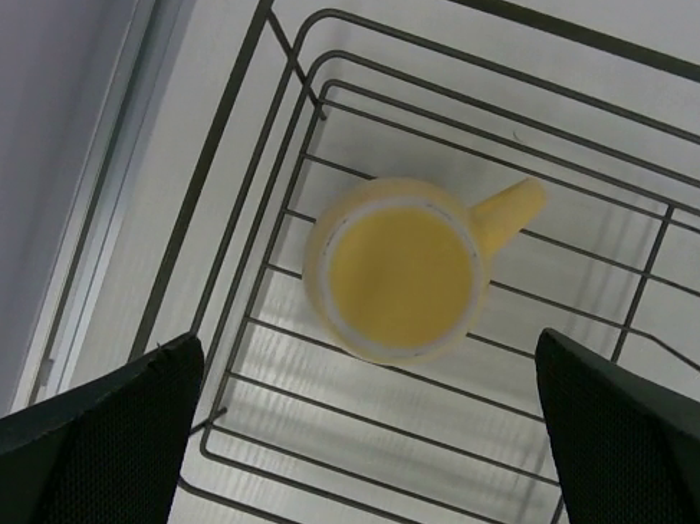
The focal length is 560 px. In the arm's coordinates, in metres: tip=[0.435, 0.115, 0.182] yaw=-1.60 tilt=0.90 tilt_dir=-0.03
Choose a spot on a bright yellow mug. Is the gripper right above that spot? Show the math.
Bright yellow mug: at (398, 256)
Where the gripper would land: (365, 330)
Offset right in the picture ~ 0.011 m
Offset up in the picture ~ 0.025 m
Picture right, in the arm's axes = (cos(yaw), sin(yaw)) = (cos(-1.60), sin(-1.60)) = (-0.029, -1.000)
Picture up, in the arm's axes = (-sin(yaw), cos(yaw)) = (1.000, -0.029)
Move = offset right * picture right + offset up * picture up = 0.011 * (-0.029, -1.000) + 0.025 * (1.000, -0.029) = (0.025, -0.012) m
Target = tip + move = (0.435, 0.115) + (0.025, -0.012) = (0.460, 0.103) m
Distance to move = sqrt(0.025**2 + (-0.012)**2) = 0.028 m
Lined up (within 0.02 m)? 0.028 >= 0.02, so no
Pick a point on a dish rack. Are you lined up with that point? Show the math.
Dish rack: at (388, 490)
Where the gripper would land: (365, 330)
Offset right in the picture ~ 0.011 m
Offset up in the picture ~ -0.099 m
Picture right, in the arm's axes = (cos(yaw), sin(yaw)) = (cos(-1.60), sin(-1.60)) = (-0.029, -1.000)
Picture up, in the arm's axes = (-sin(yaw), cos(yaw)) = (1.000, -0.029)
Move = offset right * picture right + offset up * picture up = 0.011 * (-0.029, -1.000) + (-0.099) * (1.000, -0.029) = (-0.099, -0.008) m
Target = tip + move = (0.435, 0.115) + (-0.099, -0.008) = (0.336, 0.107) m
Distance to move = sqrt((-0.099)**2 + (-0.008)**2) = 0.099 m
Lined up (within 0.02 m)? 0.099 >= 0.02, so no
